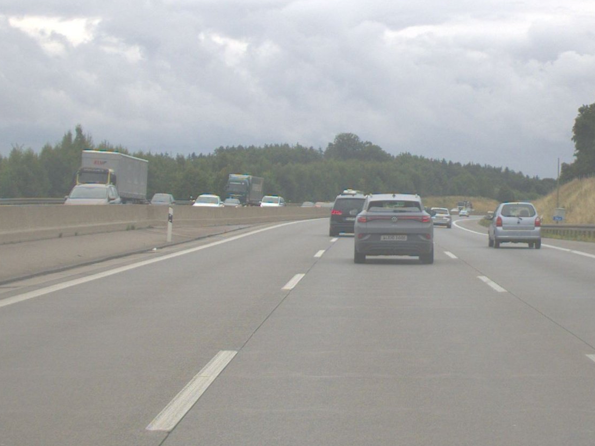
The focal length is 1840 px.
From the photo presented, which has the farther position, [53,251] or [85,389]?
[53,251]

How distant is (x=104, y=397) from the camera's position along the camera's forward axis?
13717 millimetres

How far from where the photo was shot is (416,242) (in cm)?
4007

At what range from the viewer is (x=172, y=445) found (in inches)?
440

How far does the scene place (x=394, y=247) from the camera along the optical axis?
40.2 meters

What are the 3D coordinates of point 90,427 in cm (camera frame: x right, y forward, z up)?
(-135, 1207, -133)

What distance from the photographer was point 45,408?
13.0 meters

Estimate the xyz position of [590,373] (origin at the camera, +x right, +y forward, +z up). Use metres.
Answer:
(2.51, 15.71, -1.28)

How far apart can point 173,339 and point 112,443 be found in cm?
770

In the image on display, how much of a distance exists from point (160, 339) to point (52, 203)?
95.4 feet

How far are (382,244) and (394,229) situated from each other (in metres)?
0.45

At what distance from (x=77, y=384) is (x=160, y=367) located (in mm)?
1483

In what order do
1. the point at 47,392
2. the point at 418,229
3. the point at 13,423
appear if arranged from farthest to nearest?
the point at 418,229 > the point at 47,392 > the point at 13,423

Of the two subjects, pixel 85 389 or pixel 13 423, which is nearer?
pixel 13 423

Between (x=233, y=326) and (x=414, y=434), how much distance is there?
360 inches

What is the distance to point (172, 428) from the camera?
39.1ft

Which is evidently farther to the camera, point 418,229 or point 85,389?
point 418,229

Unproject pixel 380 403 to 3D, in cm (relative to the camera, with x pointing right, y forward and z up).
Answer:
(61, 1343, -131)

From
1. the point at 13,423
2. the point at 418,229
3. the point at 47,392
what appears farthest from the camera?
the point at 418,229

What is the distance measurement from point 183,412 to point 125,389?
157 cm

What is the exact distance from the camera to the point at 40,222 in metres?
45.6

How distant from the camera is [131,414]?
12709 millimetres

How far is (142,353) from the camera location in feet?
57.2
